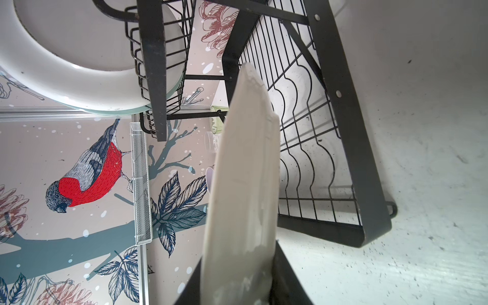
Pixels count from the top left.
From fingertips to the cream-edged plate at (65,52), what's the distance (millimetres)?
261 millimetres
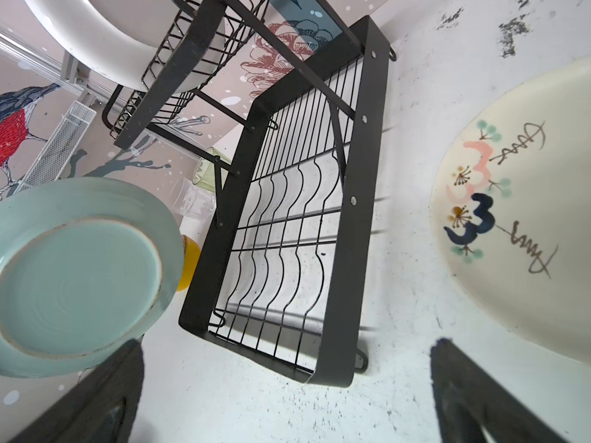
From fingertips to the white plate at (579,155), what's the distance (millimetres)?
250 millimetres
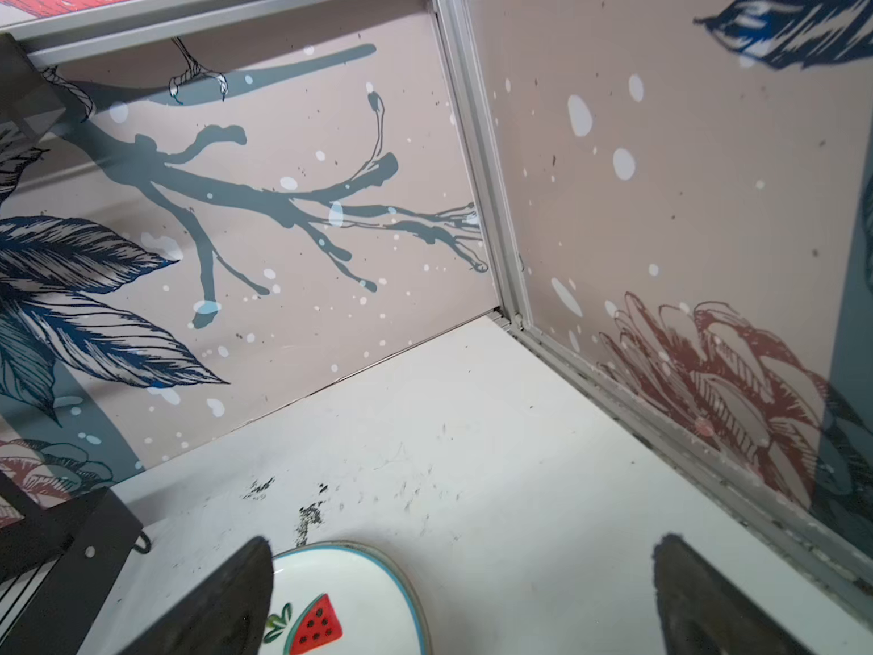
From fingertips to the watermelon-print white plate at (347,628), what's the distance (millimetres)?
195 millimetres
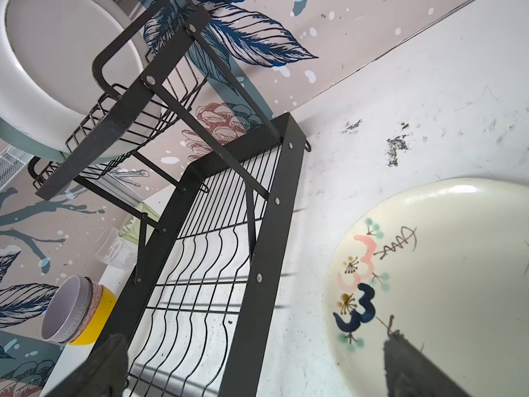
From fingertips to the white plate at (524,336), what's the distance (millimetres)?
191 millimetres
